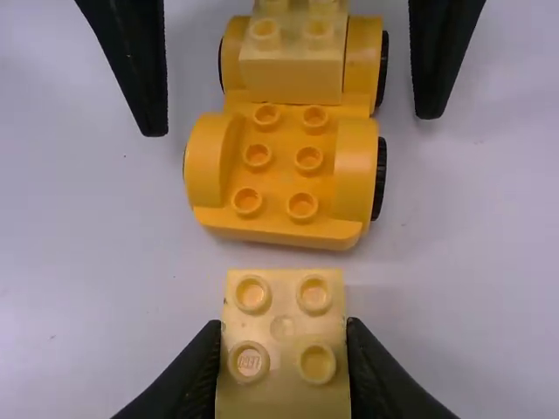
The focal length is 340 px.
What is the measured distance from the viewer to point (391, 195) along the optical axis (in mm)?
120

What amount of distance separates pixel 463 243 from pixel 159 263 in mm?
102

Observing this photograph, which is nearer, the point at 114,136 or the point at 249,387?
the point at 249,387

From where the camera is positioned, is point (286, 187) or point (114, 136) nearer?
point (286, 187)

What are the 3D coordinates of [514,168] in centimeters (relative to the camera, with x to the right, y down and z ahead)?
(8.2, -1.6, 11.8)

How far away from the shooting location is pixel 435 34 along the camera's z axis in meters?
0.10

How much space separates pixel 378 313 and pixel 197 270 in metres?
0.06

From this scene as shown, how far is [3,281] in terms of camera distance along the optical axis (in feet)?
0.41

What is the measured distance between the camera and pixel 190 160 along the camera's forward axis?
0.10 metres

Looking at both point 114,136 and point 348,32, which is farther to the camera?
point 114,136

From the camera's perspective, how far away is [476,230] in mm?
111

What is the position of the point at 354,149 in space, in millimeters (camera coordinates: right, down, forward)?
(20, -17, 91)

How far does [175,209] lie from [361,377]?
0.287 ft

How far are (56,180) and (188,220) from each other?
0.06m

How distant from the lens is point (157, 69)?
11.5 centimetres

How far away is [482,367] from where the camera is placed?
0.308ft

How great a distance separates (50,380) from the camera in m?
0.11
